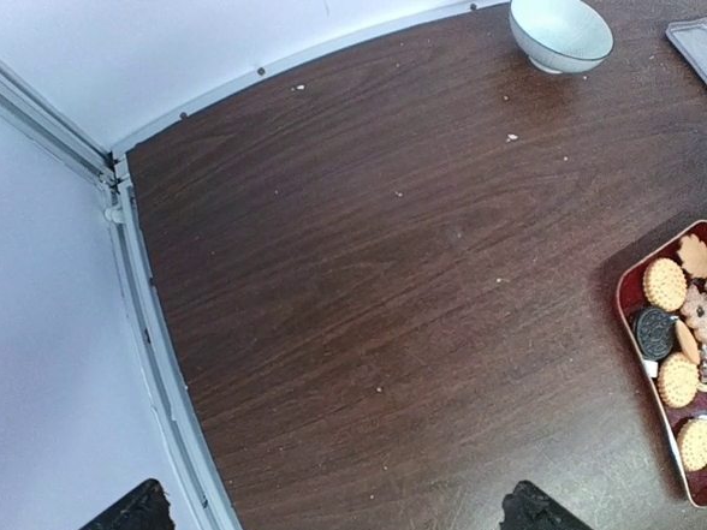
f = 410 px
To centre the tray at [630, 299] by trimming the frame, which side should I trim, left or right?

Left.

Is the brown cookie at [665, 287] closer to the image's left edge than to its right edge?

No.

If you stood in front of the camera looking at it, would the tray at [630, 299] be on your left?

Yes.

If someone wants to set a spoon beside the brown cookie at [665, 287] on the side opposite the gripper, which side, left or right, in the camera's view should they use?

Right.

